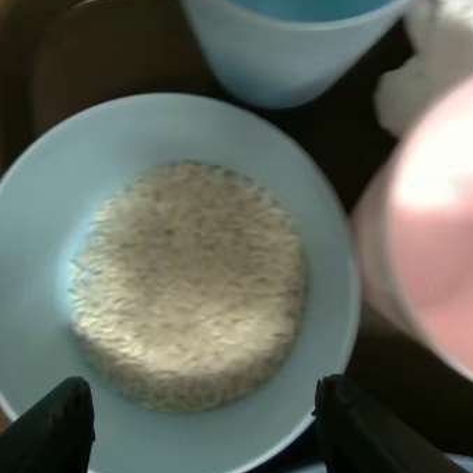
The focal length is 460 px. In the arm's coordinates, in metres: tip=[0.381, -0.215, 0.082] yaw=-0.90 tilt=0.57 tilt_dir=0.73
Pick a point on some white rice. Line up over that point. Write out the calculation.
White rice: at (188, 281)
Where the gripper would land: (209, 351)
Gap right in the picture ≈ -0.009 m
Gap up in the picture ≈ 0.026 m
Picture right, in the arm's axes = (cos(yaw), sin(yaw)) = (cos(-0.90), sin(-0.90)) = (0.622, -0.783)
Picture up, in the arm's axes = (-sin(yaw), cos(yaw)) = (0.783, 0.622)
Move = gap right × picture right + gap up × picture up = -0.009 × (0.622, -0.783) + 0.026 × (0.783, 0.622) = (0.015, 0.023) m
Goal = tip + move = (0.381, -0.215) + (0.015, 0.023) = (0.396, -0.192) m
Distance to move = √(0.015² + 0.023²) = 0.027 m
Already lined up (within 0.02 m)? 0.027 ≥ 0.02, so no
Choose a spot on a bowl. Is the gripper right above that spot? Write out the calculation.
Bowl: at (160, 449)
Where the gripper would land: (209, 351)
Gap right in the picture ≈ -0.016 m
Gap up in the picture ≈ -0.030 m
Picture right, in the arm's axes = (cos(yaw), sin(yaw)) = (cos(-0.90), sin(-0.90)) = (0.622, -0.783)
Picture up, in the arm's axes = (-sin(yaw), cos(yaw)) = (0.783, 0.622)
Move = gap right × picture right + gap up × picture up = -0.016 × (0.622, -0.783) + (-0.030) × (0.783, 0.622) = (-0.033, -0.006) m
Goal = tip + move = (0.381, -0.215) + (-0.033, -0.006) = (0.348, -0.221) m
Distance to move = √((-0.033)² + (-0.006)²) = 0.034 m
Lined up (within 0.02 m)? 0.034 ≥ 0.02, so no
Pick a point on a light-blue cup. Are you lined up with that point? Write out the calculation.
Light-blue cup: at (283, 35)
Where the gripper would land: (209, 351)
Gap right in the picture ≈ 0.019 m
Gap up in the picture ≈ 0.085 m
Picture right, in the arm's axes = (cos(yaw), sin(yaw)) = (cos(-0.90), sin(-0.90)) = (0.622, -0.783)
Picture up, in the arm's axes = (-sin(yaw), cos(yaw)) = (0.783, 0.622)
Move = gap right × picture right + gap up × picture up = 0.019 × (0.622, -0.783) + 0.085 × (0.783, 0.622) = (0.078, 0.038) m
Goal = tip + move = (0.381, -0.215) + (0.078, 0.038) = (0.459, -0.177) m
Distance to move = √(0.078² + 0.038²) = 0.087 m
Lined up (within 0.02 m)? 0.087 ≥ 0.02, so no
